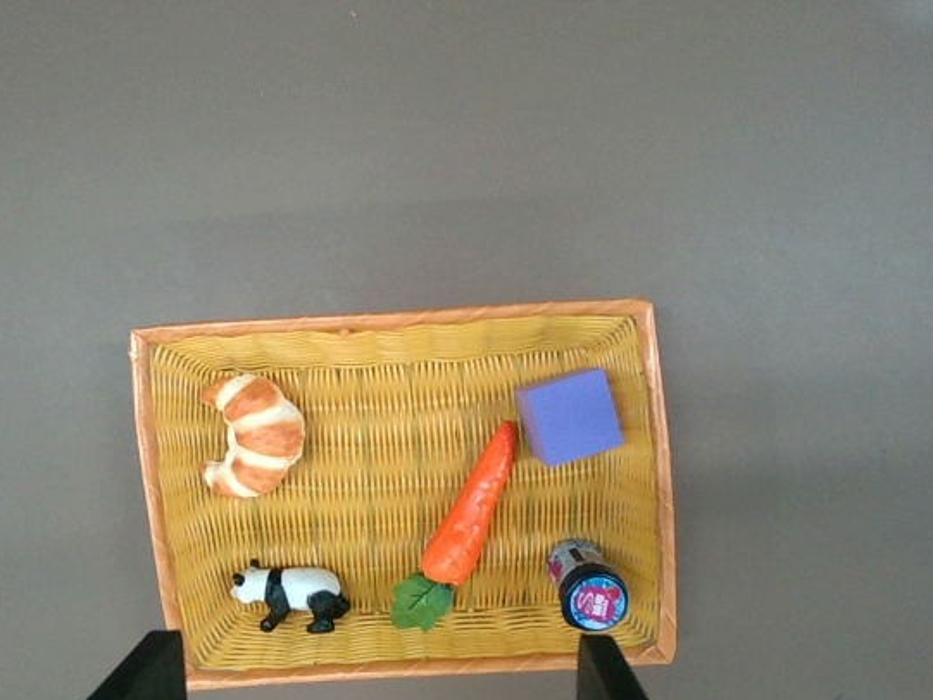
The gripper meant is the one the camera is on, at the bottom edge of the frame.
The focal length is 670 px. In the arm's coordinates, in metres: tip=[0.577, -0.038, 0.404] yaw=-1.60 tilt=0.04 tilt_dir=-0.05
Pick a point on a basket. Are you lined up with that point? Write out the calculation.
Basket: at (404, 395)
Spot straight below the gripper: (411, 470)
Gap right in the picture ≈ -0.005 m
Gap up in the picture ≈ 0.064 m
Picture right, in the arm's axes = (cos(yaw), sin(yaw)) = (cos(-1.60), sin(-1.60)) = (-0.029, -1.000)
Picture up, in the arm's axes = (-sin(yaw), cos(yaw)) = (1.000, -0.029)
Move = gap right * picture right + gap up * picture up = -0.005 * (-0.029, -1.000) + 0.064 * (1.000, -0.029) = (0.064, 0.003) m
New position = tip + move = (0.577, -0.038) + (0.064, 0.003) = (0.641, -0.035) m
Distance to move = sqrt(0.064^2 + 0.003^2) = 0.064 m
Lined up (within 0.02 m)? 0.064 >= 0.02, so no
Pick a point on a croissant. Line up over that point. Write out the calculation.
Croissant: at (266, 426)
Spot straight below the gripper: (411, 470)
Gap right in the picture ≈ -0.110 m
Gap up in the picture ≈ 0.043 m
Picture right, in the arm's axes = (cos(yaw), sin(yaw)) = (cos(-1.60), sin(-1.60)) = (-0.029, -1.000)
Picture up, in the arm's axes = (-sin(yaw), cos(yaw)) = (1.000, -0.029)
Move = gap right * picture right + gap up * picture up = -0.110 * (-0.029, -1.000) + 0.043 * (1.000, -0.029) = (0.046, 0.109) m
New position = tip + move = (0.577, -0.038) + (0.046, 0.109) = (0.623, 0.071) m
Distance to move = sqrt(0.046^2 + 0.109^2) = 0.118 m
Lined up before the move (within 0.02 m)? 0.118 >= 0.02, so no
